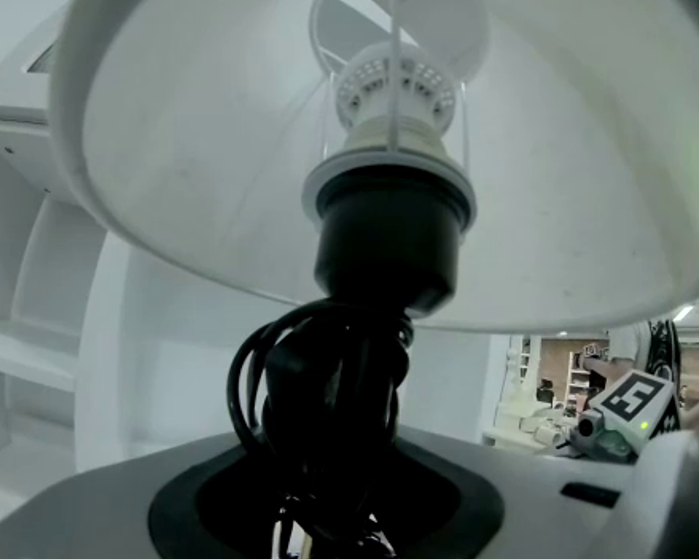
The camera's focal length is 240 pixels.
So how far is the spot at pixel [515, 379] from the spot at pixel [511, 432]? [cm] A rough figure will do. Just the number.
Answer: 33
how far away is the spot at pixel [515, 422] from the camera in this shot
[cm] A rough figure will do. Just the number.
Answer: 98
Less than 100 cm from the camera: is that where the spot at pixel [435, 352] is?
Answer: Yep.
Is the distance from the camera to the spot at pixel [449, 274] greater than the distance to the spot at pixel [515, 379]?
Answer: Nope.
